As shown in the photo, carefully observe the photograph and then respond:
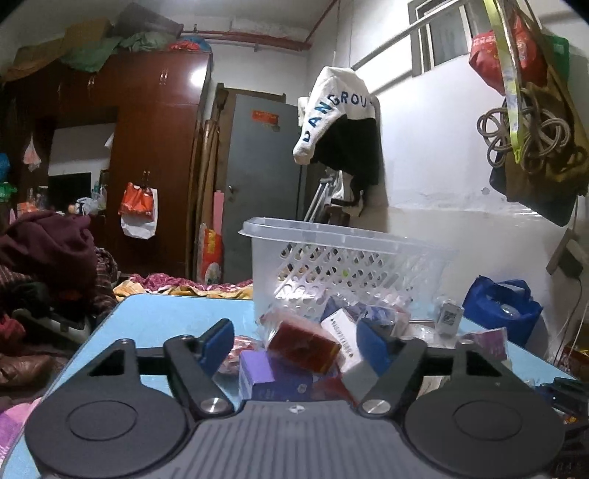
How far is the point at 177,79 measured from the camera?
195.5cm

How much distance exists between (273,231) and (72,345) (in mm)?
776

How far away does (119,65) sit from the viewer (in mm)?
1718

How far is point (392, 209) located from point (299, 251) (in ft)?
3.800

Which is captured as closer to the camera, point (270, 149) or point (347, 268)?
point (347, 268)

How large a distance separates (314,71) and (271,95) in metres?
0.555

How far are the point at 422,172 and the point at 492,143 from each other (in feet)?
1.929

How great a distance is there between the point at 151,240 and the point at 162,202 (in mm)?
355

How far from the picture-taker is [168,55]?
185.5 centimetres

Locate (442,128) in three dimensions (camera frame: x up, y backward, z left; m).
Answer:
(0.564, -0.943, -0.622)

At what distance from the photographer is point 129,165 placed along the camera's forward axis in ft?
6.645

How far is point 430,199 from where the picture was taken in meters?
1.055

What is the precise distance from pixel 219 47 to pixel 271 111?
45.77 inches

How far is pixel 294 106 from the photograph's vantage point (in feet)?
8.734

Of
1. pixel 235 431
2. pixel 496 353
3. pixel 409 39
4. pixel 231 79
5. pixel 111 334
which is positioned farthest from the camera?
pixel 231 79

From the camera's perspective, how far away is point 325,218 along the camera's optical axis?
6.509 ft

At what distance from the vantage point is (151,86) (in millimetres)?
1898

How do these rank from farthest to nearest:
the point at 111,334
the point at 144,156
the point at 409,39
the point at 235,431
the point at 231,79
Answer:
the point at 231,79
the point at 144,156
the point at 409,39
the point at 111,334
the point at 235,431

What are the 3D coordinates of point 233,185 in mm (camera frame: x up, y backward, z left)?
(775, -2679, 623)

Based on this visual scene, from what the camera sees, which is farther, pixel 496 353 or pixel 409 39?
pixel 409 39

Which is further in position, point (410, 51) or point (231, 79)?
point (231, 79)

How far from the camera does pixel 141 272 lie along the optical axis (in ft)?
7.318

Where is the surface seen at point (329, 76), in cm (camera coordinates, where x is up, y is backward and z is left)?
(98.4, -121.6, -18.1)
